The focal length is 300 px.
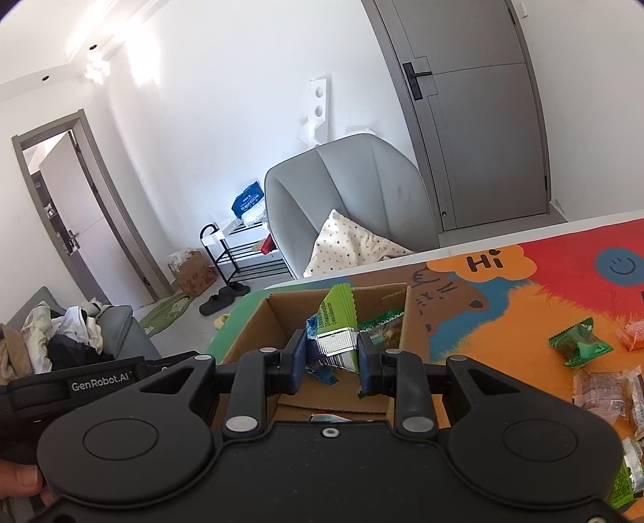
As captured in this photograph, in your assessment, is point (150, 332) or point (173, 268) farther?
point (173, 268)

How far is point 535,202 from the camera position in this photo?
1.627 meters

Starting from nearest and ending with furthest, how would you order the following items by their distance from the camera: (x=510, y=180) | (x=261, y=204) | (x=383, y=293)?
(x=383, y=293)
(x=510, y=180)
(x=261, y=204)

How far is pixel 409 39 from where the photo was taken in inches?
50.91

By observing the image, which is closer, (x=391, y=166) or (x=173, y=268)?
(x=391, y=166)

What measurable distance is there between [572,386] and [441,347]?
153 mm

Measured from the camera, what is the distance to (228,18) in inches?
53.95

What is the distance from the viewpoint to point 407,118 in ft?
5.129

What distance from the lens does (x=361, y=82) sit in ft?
4.939

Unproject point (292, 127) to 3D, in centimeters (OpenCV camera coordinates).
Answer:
(-24.2, -86.6, 174.4)

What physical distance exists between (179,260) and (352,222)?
6.620 feet

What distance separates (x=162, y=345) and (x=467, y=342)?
7.196 ft

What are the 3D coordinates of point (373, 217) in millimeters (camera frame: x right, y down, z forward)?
(127, -145, 893)

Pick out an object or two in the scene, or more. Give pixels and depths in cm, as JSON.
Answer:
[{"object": "box", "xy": [254, 326], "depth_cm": 28.8}, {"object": "green packet", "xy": [580, 342], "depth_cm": 19.5}]

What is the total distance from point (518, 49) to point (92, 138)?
325.7 centimetres

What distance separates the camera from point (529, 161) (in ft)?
4.925

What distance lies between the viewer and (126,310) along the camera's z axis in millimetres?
1325

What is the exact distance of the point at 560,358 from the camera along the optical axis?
0.224 m
